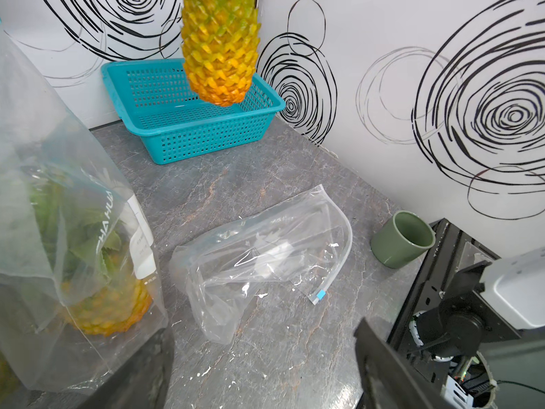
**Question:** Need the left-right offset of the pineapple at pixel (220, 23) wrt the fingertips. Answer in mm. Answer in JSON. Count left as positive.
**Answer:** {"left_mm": 47}

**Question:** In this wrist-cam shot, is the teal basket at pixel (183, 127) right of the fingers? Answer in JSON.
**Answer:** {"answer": false}

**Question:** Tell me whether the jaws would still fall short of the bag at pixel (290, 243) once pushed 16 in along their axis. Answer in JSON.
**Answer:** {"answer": false}

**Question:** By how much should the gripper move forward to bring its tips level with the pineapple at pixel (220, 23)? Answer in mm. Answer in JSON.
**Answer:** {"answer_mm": 256}

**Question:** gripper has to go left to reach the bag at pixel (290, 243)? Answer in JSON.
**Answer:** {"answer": false}

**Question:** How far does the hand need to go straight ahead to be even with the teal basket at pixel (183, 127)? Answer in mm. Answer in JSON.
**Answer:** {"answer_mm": 387}

